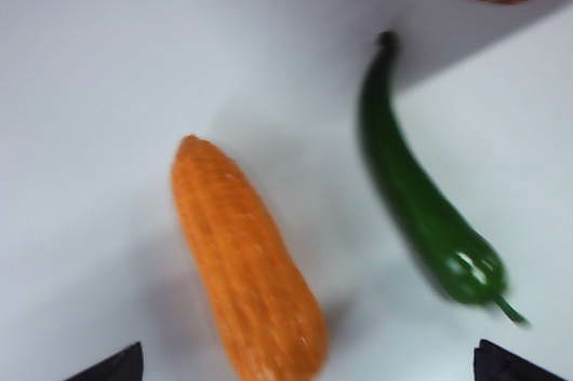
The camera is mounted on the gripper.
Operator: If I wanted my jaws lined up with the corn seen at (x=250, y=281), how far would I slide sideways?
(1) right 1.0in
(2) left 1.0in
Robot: 2
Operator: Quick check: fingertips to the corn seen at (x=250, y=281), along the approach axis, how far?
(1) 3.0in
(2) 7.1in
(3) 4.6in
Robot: 1
